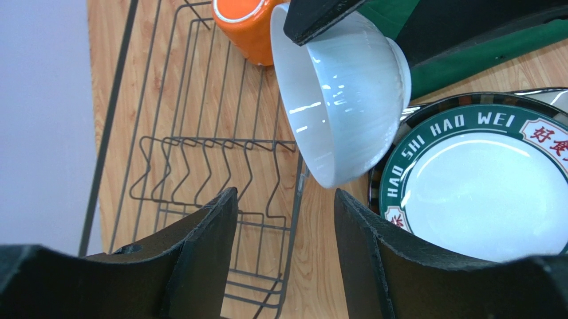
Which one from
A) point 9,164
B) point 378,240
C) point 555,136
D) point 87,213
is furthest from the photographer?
point 87,213

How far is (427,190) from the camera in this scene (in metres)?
0.310

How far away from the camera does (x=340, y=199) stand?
0.136 meters

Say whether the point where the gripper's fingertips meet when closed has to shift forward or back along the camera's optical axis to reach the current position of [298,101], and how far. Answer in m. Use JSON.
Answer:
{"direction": "forward", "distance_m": 0.070}

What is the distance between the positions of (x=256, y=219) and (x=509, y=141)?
304 mm

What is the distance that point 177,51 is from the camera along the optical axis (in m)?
0.485

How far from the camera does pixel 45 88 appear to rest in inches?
17.78

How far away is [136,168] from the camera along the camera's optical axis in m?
0.471

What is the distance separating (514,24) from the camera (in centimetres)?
13.2

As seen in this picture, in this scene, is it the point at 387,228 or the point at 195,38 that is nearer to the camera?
the point at 387,228

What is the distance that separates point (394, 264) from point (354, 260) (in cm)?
4.0

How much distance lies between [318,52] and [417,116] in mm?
223

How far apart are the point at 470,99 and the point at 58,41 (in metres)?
0.641

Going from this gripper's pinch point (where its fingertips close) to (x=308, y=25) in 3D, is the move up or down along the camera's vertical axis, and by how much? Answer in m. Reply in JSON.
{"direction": "up", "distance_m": 0.077}

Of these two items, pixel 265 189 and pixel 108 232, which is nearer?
pixel 265 189

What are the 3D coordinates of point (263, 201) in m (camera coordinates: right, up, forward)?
(-0.033, -0.054, 0.394)

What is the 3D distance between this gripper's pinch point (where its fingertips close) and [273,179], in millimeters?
247

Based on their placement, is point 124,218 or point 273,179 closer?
point 273,179

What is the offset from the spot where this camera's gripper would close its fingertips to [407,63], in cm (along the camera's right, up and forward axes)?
(6.9, 7.6, 1.6)

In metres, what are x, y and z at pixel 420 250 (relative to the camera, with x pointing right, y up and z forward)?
(0.035, -0.023, 0.075)

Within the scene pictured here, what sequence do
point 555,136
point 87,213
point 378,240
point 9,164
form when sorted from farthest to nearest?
point 87,213 → point 9,164 → point 555,136 → point 378,240

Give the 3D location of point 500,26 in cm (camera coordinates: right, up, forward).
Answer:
(10.0, 6.4, 13.5)

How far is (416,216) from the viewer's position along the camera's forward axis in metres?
0.308

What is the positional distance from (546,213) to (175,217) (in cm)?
44.7

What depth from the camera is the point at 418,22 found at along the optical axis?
0.546 ft

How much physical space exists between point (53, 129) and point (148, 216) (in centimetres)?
20.1

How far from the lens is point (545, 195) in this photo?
0.276m
